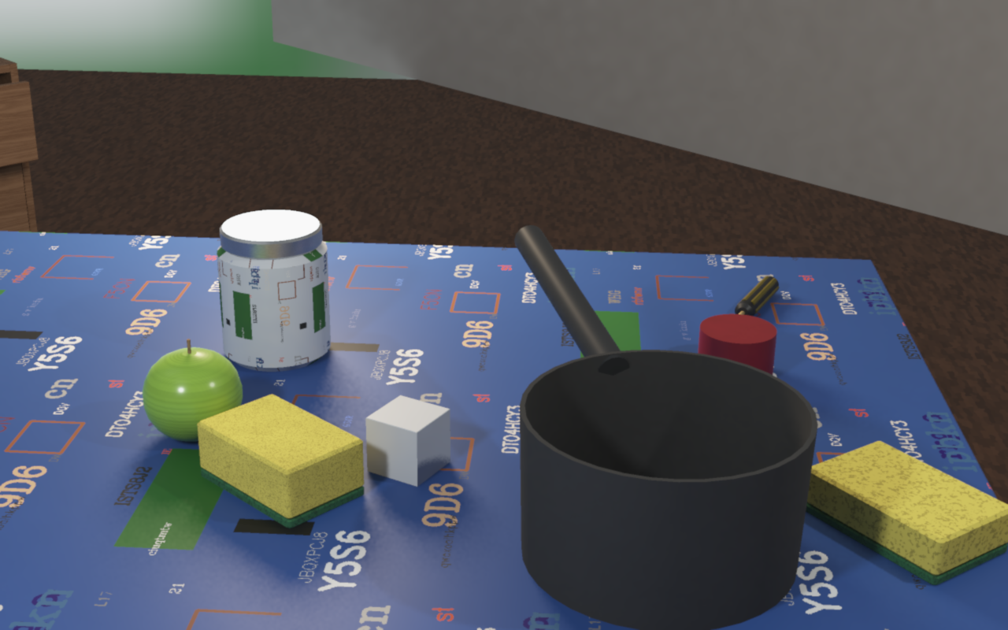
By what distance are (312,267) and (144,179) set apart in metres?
3.247

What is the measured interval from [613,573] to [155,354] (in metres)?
0.488

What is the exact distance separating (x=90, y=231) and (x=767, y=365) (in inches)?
116.80

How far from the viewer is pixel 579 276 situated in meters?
1.261

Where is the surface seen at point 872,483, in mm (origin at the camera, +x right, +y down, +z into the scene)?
(227, 103, 851)

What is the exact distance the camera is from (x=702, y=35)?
4.340 metres

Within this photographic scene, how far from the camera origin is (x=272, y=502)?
0.855 metres

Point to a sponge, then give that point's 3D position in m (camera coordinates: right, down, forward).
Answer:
[908,511], at (0.239, 0.116, 0.820)

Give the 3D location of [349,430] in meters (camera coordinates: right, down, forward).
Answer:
(-0.109, 0.081, 0.975)

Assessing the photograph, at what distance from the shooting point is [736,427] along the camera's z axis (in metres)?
0.870

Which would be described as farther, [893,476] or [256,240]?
[256,240]

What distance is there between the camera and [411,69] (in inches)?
213.28

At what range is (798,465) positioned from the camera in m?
0.751

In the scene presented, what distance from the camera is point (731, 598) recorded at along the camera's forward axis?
2.481 ft

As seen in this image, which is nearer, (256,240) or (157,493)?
(157,493)

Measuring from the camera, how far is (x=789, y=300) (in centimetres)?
121.4

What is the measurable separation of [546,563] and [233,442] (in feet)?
0.727

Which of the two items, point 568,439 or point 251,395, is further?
point 251,395

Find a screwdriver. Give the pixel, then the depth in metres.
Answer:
(757, 296), 1.178 metres
